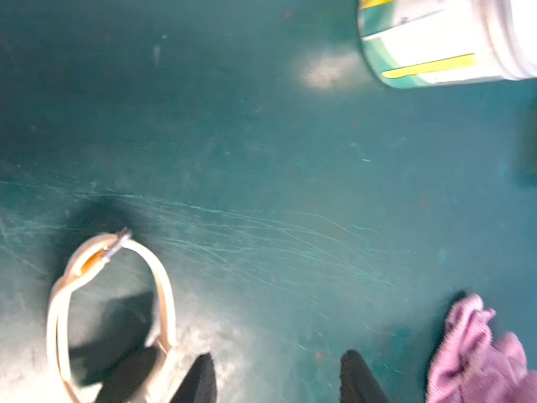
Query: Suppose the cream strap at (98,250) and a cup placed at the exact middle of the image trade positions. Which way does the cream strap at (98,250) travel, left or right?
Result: right
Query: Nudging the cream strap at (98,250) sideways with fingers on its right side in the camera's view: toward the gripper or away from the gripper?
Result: away from the gripper
